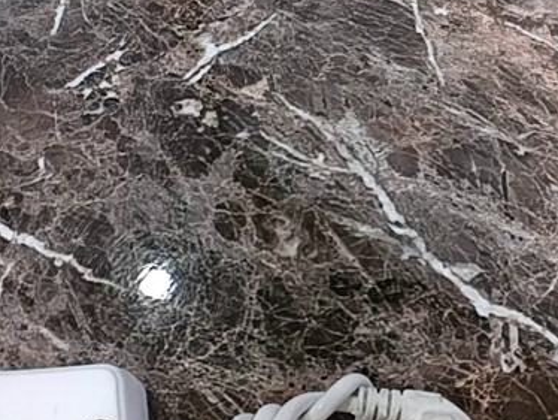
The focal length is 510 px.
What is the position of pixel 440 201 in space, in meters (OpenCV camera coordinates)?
(0.072, -0.004, 0.221)

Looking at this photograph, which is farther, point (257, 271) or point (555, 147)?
point (555, 147)

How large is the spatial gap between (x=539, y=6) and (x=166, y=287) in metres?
0.281

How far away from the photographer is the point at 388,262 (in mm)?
208

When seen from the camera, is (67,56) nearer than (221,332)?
No

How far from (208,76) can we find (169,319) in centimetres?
13.0

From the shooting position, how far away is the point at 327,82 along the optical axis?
0.258m

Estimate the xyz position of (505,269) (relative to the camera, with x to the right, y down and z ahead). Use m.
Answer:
(0.096, 0.026, 0.202)

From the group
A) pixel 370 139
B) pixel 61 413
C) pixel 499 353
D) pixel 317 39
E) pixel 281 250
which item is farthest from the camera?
pixel 317 39

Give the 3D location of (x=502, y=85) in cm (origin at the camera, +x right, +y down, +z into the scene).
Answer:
(12.0, -6.7, 25.2)

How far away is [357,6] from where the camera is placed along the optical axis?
28.8 cm

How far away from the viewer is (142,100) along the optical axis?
0.261m

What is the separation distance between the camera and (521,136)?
0.235m

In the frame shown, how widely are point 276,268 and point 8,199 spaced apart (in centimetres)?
14.3

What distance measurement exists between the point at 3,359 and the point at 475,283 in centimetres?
20.6

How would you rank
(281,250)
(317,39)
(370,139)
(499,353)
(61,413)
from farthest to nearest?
1. (317,39)
2. (370,139)
3. (281,250)
4. (499,353)
5. (61,413)

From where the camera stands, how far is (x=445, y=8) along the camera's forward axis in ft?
0.934

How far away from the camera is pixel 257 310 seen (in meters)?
0.203

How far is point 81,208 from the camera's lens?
23.1 centimetres

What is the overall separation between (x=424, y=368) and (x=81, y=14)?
11.44 inches

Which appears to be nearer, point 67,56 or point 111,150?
point 111,150

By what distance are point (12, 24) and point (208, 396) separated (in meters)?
0.280

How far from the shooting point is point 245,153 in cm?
24.0
